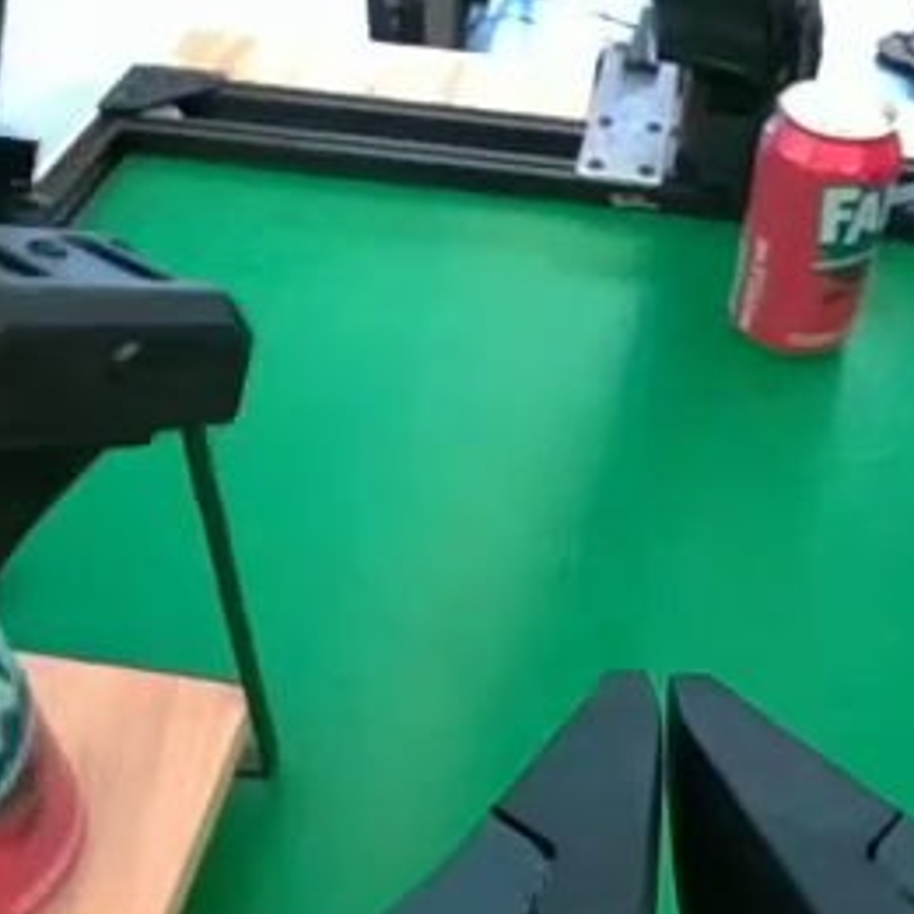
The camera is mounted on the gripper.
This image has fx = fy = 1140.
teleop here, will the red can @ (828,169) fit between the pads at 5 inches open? Yes
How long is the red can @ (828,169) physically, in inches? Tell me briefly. 5.1 inches end to end.
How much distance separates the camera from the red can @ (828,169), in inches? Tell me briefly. Depth: 20.0 inches.
